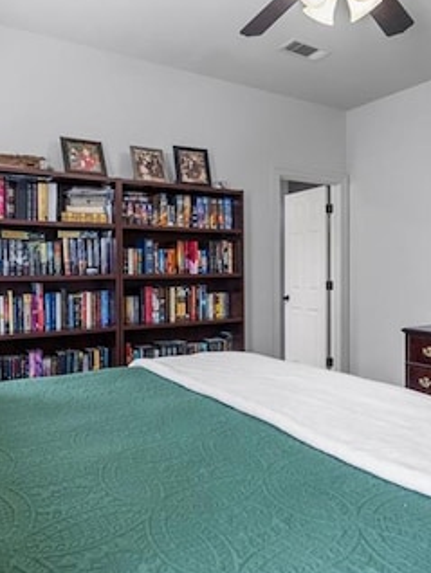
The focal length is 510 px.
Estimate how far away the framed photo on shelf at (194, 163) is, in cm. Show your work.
Endpoints: (193, 147), (193, 184)
Physical size ~ 27.8 cm
Size in pixels = 184 - 147 = 37 px
Distance from the camera = focal length * physical size / size in pixels = 510 * 27.8 / 37 = 383.2 cm
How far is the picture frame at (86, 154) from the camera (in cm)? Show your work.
Endpoints: (62, 157), (105, 157)
Physical size ~ 28.0 cm
Size in pixels = 105 - 62 = 43 px
Distance from the camera = focal length * physical size / size in pixels = 510 * 28.0 / 43 = 332.1 cm
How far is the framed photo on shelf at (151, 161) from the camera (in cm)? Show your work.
Endpoints: (131, 163), (167, 163)
Physical size ~ 24.9 cm
Size in pixels = 167 - 131 = 36 px
Distance from the camera = focal length * physical size / size in pixels = 510 * 24.9 / 36 = 352.8 cm
